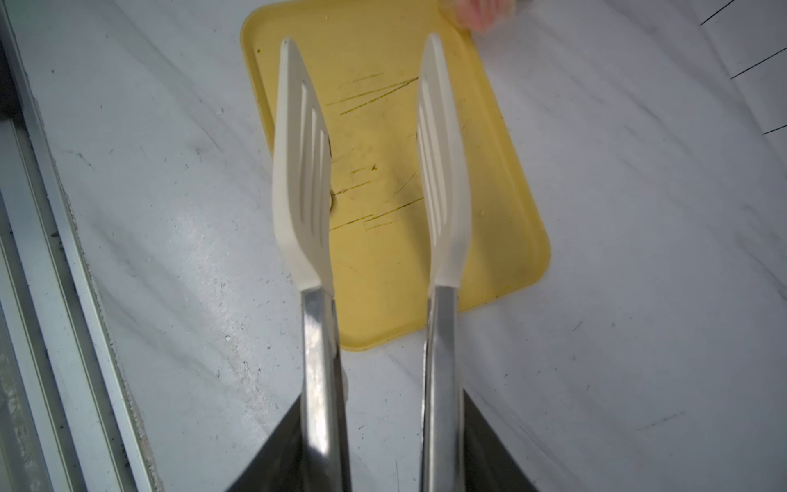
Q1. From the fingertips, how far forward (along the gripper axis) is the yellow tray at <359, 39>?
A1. 26.8cm

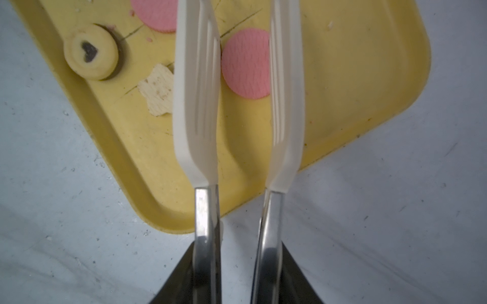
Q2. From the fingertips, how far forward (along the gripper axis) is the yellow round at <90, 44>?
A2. 5.7cm

